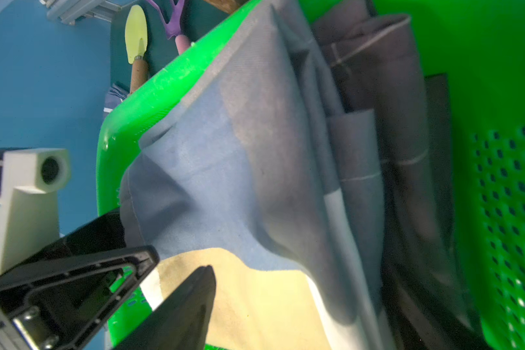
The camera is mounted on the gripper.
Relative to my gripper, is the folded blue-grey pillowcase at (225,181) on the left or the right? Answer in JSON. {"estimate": "left"}
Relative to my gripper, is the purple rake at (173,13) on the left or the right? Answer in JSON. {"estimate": "left"}
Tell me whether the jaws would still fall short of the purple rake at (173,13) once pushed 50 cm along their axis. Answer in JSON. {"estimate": false}
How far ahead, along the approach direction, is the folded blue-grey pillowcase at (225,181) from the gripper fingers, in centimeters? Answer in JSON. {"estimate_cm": 3.7}
